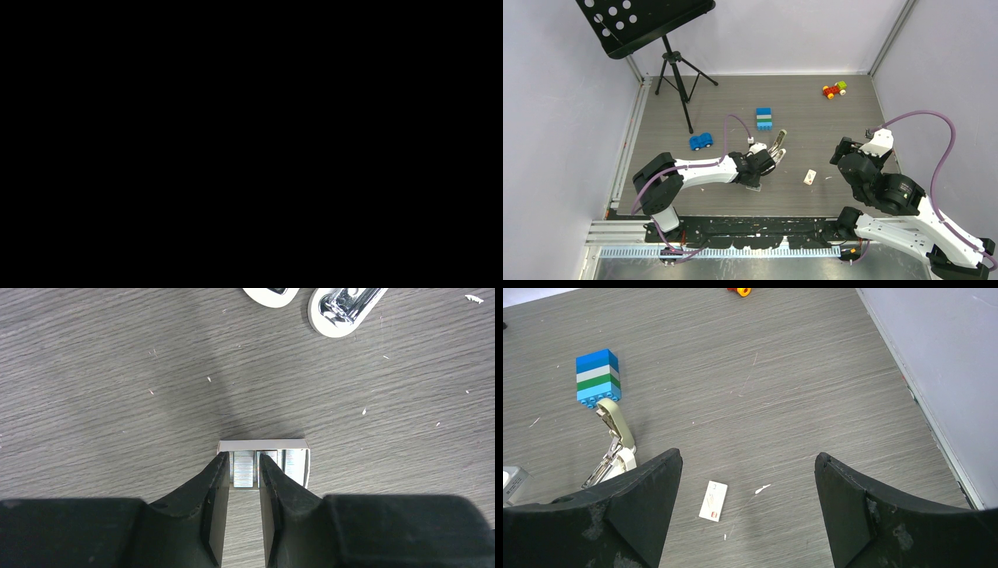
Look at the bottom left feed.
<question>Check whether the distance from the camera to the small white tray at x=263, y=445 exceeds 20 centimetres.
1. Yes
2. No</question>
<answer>2</answer>
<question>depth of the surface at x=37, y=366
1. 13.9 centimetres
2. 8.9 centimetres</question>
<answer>1</answer>
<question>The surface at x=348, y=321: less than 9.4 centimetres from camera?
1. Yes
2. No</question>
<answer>2</answer>
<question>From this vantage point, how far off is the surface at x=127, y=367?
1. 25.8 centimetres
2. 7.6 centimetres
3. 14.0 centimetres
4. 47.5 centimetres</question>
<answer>3</answer>
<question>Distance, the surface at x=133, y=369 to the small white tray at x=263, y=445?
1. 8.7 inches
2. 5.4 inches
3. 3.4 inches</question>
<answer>3</answer>
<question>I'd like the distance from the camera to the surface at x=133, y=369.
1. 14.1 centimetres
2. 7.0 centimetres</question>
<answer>1</answer>
